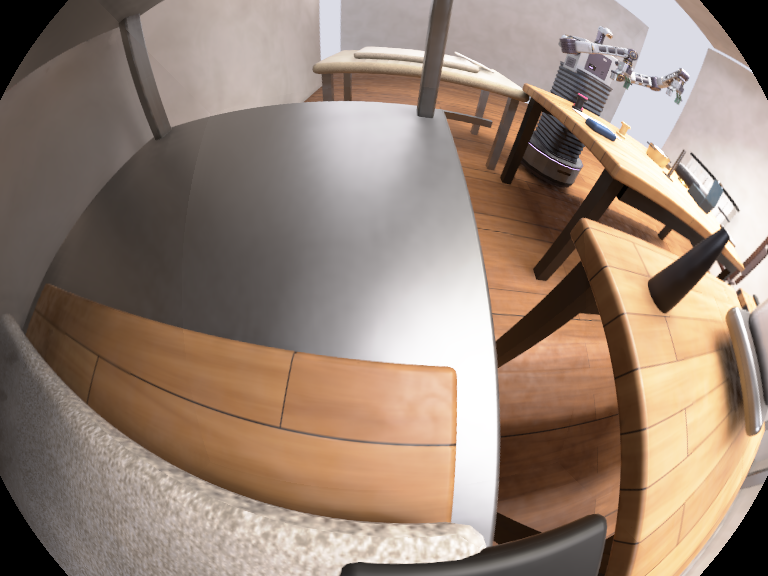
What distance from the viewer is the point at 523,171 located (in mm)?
1753

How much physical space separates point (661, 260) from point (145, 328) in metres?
0.895

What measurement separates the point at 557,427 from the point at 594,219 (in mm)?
864

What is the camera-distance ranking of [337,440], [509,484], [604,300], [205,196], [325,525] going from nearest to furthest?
1. [325,525]
2. [337,440]
3. [604,300]
4. [205,196]
5. [509,484]

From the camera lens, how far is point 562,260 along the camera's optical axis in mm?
1014

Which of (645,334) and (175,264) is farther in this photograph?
(175,264)

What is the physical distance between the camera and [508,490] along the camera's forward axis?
0.661 m

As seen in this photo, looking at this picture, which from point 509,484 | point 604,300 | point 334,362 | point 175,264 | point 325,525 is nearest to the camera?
point 325,525

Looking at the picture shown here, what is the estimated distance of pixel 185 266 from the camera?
1.057 feet

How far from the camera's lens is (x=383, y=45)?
3383 millimetres

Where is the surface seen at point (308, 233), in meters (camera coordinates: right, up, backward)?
(-0.112, 0.081, -0.365)

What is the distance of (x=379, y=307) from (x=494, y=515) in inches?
11.16

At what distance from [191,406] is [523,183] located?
83.66 inches

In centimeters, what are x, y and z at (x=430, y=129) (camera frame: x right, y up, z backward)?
(12.4, 42.4, -59.1)

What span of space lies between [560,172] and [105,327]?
240.2 cm

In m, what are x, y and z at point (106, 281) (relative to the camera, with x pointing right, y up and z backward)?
(-0.546, 0.013, -0.293)

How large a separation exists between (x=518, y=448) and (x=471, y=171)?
169.8cm

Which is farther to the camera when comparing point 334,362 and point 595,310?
point 595,310

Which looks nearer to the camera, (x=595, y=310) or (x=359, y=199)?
(x=359, y=199)

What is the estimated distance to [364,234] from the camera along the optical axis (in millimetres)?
369

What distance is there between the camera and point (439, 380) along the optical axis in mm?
217

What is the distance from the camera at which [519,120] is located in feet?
8.422

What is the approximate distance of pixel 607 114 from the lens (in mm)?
3437
